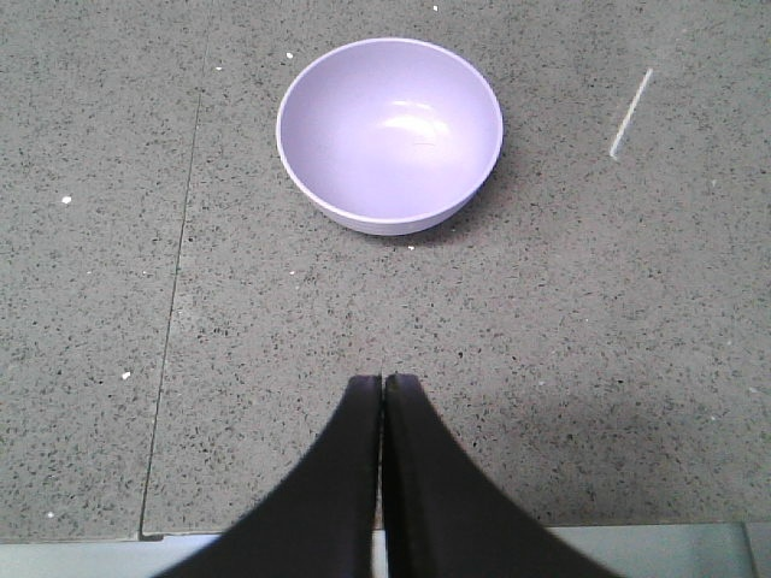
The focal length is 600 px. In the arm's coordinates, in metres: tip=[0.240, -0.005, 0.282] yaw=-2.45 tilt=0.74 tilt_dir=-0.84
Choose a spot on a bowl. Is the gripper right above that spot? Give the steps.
Bowl: at (389, 125)
Spot straight below the gripper: (391, 472)
Gap right in the image ≈ -0.004 m
Gap up in the image ≈ 0.220 m
Image right, in the arm's axes = (cos(yaw), sin(yaw)) = (cos(-2.45), sin(-2.45)) = (-0.770, -0.638)
Image up, in the arm's axes = (-sin(yaw), cos(yaw)) = (0.638, -0.770)
Move = gap right × image right + gap up × image up = -0.004 × (-0.770, -0.638) + 0.220 × (0.638, -0.770) = (0.143, -0.167) m
New position = tip + move = (0.240, -0.005) + (0.143, -0.167) = (0.383, -0.172) m
Length of the move = √(0.143² + (-0.167)²) = 0.220 m
Lined up (within 0.02 m)? 0.220 ≥ 0.02, so no
